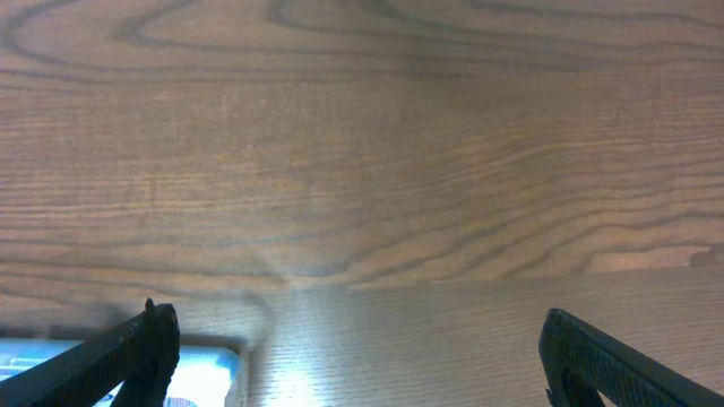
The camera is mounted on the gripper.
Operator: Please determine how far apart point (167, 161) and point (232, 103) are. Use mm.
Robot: Approx. 78 millimetres
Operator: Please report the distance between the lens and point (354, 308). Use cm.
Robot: Approx. 32.9 centimetres
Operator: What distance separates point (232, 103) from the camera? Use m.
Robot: Approx. 0.335 metres
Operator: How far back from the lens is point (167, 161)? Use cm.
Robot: Approx. 33.0 centimetres
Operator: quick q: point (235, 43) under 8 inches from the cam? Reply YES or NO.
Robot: NO
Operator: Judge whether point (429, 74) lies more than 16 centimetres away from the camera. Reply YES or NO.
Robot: YES
